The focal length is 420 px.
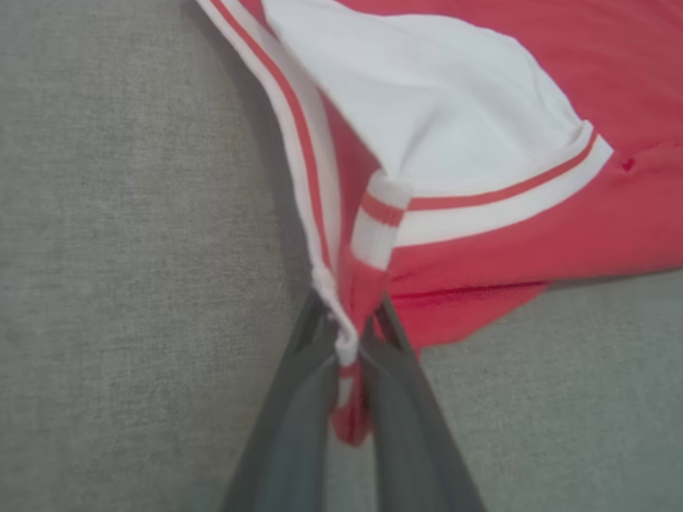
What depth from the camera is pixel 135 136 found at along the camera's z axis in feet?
0.420

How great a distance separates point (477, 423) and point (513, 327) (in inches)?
1.51

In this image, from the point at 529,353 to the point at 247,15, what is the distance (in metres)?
0.158

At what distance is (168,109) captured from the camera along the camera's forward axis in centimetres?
13.5

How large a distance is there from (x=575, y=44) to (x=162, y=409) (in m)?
0.242

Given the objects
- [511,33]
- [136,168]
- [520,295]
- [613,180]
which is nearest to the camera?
[136,168]

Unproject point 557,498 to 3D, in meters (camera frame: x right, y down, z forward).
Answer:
(0.070, 0.079, 0.133)

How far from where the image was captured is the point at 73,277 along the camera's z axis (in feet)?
0.357

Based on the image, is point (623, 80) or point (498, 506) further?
point (623, 80)

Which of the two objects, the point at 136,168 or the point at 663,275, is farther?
the point at 663,275

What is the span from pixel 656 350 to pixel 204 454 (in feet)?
0.586

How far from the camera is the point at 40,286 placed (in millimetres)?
105

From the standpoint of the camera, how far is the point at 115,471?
0.331 ft

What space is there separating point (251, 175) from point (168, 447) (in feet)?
0.265

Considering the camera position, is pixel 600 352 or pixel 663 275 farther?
pixel 663 275

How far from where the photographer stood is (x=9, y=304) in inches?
4.01

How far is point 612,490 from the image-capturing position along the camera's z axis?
13.8cm

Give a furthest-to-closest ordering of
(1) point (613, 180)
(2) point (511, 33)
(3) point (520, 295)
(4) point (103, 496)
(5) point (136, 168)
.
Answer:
1. (2) point (511, 33)
2. (1) point (613, 180)
3. (3) point (520, 295)
4. (5) point (136, 168)
5. (4) point (103, 496)

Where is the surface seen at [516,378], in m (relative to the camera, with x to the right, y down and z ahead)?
(0.062, 0.043, 0.146)

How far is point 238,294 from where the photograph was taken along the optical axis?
0.122 meters

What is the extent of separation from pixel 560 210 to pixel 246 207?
11.3 centimetres

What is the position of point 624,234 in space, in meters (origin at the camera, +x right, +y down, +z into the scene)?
(0.111, -0.008, 0.160)

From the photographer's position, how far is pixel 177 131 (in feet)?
0.437
